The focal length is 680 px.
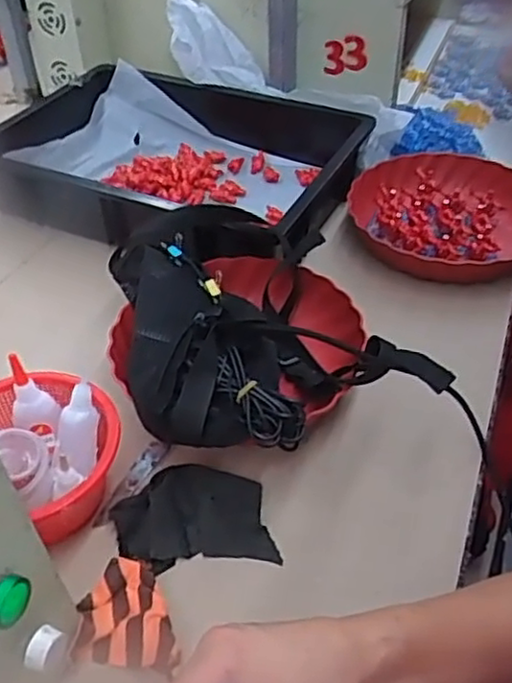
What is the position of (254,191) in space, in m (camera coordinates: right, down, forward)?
(-0.002, -0.202, 0.914)

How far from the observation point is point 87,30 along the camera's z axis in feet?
3.422

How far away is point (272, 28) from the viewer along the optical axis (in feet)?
3.002

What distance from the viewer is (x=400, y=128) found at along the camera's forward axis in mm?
901

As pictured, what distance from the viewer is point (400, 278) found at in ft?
2.570

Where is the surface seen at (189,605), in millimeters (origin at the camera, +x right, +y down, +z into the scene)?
(-50, 199, 517)

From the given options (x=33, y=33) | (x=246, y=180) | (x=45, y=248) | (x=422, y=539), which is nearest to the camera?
(x=422, y=539)

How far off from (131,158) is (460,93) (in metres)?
0.562

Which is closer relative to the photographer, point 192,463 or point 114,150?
point 192,463

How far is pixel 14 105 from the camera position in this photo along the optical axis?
113.6cm

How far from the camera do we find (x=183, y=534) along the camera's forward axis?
21.87 inches

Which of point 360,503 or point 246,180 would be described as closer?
point 360,503

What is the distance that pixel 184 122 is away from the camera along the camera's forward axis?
0.990m

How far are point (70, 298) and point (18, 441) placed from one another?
264 millimetres

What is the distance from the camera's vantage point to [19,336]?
0.751 metres

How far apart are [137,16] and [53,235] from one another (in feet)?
1.327

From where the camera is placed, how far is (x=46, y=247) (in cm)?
85.1

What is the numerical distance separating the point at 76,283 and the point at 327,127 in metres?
0.412

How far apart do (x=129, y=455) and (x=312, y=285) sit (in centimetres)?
25.2

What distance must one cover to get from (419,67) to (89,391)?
34.61 inches

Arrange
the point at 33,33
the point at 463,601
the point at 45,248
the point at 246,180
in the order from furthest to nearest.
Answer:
the point at 33,33 → the point at 246,180 → the point at 45,248 → the point at 463,601

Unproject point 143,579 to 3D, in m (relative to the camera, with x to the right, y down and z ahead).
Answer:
(-0.086, 0.182, 0.526)
